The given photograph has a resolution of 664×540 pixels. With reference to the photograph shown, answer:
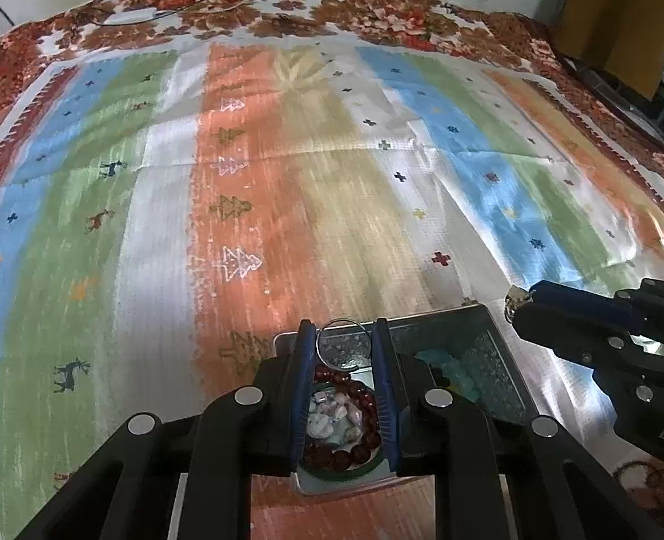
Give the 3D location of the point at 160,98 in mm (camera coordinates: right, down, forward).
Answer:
(-263, -254, 438)

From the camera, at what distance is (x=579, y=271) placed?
13.73 inches

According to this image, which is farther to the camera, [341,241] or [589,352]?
[341,241]

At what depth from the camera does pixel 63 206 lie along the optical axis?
293 mm

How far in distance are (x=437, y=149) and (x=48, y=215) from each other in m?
0.485

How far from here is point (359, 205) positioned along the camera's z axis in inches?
13.96

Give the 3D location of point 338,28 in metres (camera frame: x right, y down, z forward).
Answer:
(0.011, -0.584, 0.709)

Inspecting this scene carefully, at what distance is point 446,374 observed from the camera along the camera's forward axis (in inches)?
9.77

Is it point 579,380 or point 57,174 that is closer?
point 579,380

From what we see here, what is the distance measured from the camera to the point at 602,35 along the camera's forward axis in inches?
27.99

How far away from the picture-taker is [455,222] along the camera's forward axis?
0.361 metres

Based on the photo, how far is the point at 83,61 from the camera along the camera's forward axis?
1.650 feet

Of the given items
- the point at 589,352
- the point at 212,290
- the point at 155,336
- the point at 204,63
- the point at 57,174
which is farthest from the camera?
the point at 204,63

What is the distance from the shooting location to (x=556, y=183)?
18.22 inches

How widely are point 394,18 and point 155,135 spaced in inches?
30.54

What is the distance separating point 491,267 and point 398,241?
0.097 meters

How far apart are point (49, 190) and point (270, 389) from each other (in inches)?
15.61

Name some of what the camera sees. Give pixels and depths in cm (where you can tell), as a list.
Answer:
- dark red bead bracelet (362, 398)
- grey metal tray (474, 321): 22.0 cm
- thin silver ring (343, 334)
